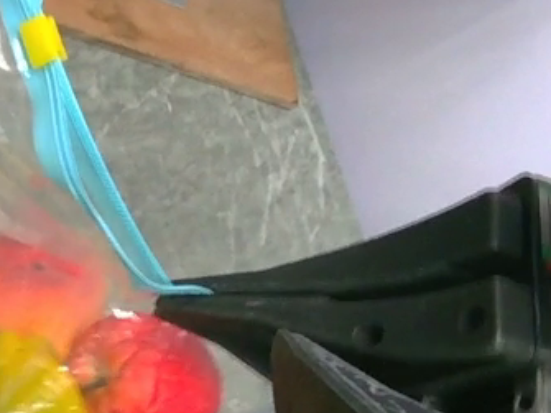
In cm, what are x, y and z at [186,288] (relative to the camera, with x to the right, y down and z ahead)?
(-3.2, 3.0, 25.6)

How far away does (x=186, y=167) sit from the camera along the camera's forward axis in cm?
63.0

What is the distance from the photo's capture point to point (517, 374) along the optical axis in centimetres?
21.0

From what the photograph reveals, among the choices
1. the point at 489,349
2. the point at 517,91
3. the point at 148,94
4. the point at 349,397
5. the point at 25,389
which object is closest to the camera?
the point at 349,397

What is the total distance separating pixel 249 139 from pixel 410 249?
49.6 cm

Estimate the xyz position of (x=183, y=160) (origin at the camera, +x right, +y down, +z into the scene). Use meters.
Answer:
(-0.081, -0.041, 0.629)

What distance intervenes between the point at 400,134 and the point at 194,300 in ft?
1.970

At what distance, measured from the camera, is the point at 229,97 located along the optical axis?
714 millimetres

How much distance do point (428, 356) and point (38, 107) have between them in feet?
0.449

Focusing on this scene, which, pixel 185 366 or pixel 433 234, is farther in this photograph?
pixel 185 366

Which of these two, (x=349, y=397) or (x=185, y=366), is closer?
(x=349, y=397)

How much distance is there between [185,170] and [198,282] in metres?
0.376

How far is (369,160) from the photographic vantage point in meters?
0.844

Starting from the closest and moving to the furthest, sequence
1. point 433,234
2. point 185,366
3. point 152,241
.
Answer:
1. point 433,234
2. point 185,366
3. point 152,241

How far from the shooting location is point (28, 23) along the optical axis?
20.4 cm

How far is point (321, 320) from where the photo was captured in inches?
9.37

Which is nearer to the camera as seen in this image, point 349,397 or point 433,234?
point 349,397

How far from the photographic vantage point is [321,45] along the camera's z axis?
859 mm

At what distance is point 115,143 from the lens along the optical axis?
567 millimetres

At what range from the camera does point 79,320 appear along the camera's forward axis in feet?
0.950

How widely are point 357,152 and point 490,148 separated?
0.141m

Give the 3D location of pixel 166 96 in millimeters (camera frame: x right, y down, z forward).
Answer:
(-97, -98, 637)
